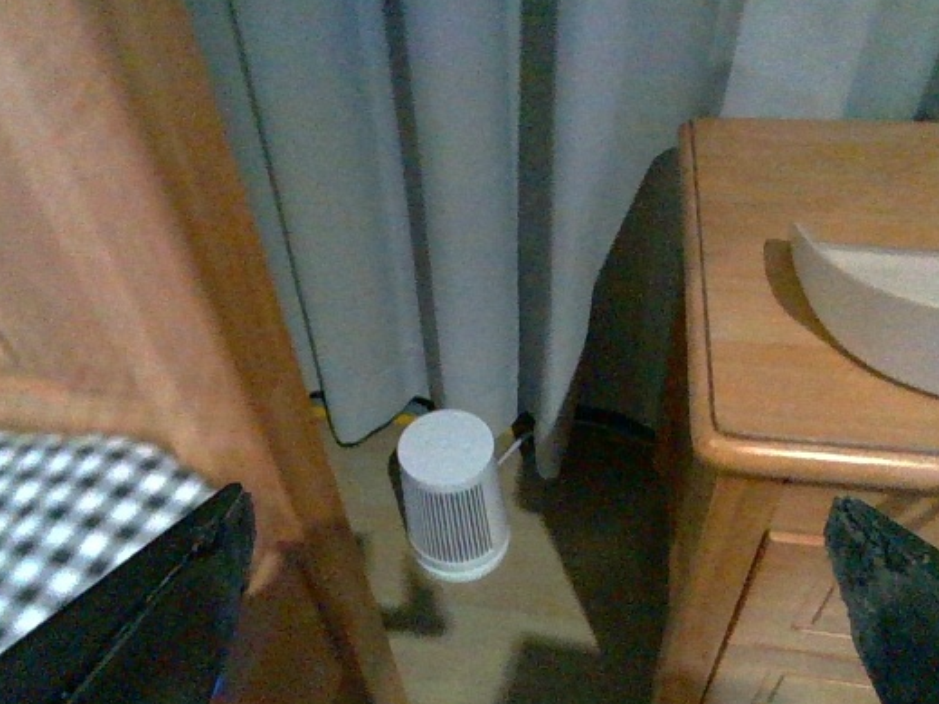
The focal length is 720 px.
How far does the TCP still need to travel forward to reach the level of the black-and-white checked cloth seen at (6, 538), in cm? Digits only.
20.8

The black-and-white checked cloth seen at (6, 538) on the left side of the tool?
yes

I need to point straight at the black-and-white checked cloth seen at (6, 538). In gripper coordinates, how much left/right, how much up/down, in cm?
left by 25.9, down by 20.2

